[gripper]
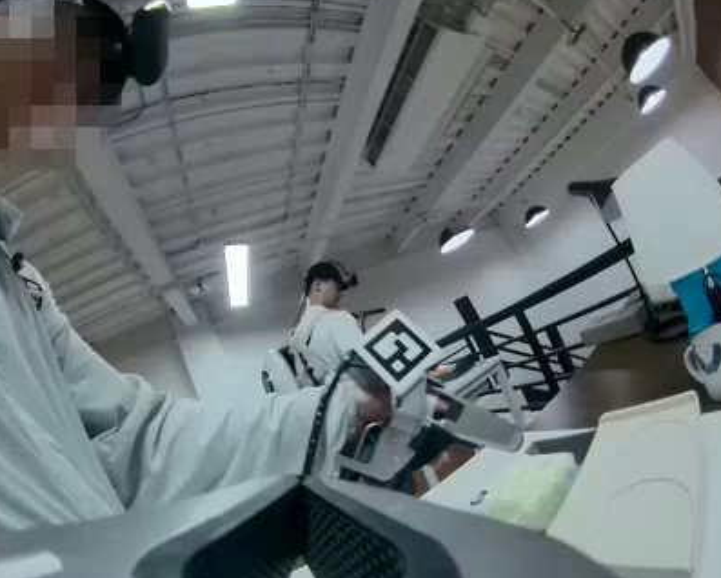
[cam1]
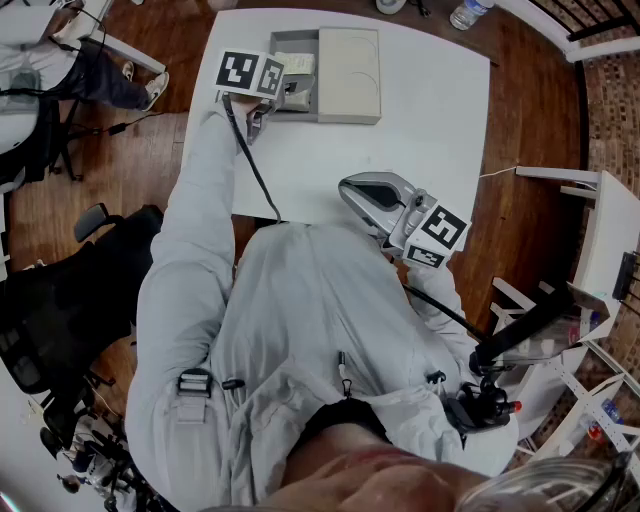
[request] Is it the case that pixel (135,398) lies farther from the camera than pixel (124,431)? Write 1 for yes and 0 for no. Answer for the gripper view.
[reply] 1
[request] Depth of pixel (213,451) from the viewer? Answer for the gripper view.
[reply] 21.9 cm
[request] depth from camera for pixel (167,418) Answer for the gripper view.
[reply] 23.2 cm
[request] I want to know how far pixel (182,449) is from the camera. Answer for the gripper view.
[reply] 20.9 cm
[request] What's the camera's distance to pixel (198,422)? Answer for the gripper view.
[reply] 23.6 cm
